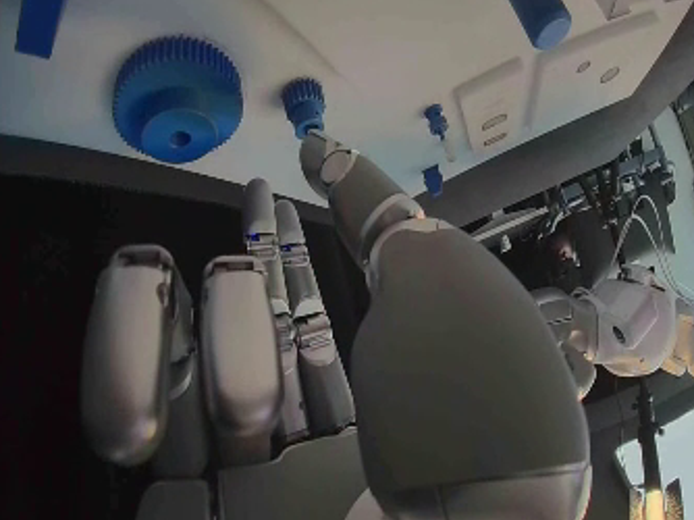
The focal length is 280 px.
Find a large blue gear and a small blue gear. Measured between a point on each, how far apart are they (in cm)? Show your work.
Large blue gear: at (175, 98), depth ≈ 9.0 cm
Small blue gear: at (302, 105), depth ≈ 13.4 cm
Difference in the image plane ≈ 4.6 cm
Depth difference = 13.4 - 9.0 = 4.4 cm
Straight-line distance = √(difference in the image plane² + depth difference²) = √(4.6² + 4.4²) = 6.4 cm
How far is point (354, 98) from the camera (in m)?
0.160
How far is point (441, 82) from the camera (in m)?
0.165
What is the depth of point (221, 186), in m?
0.201
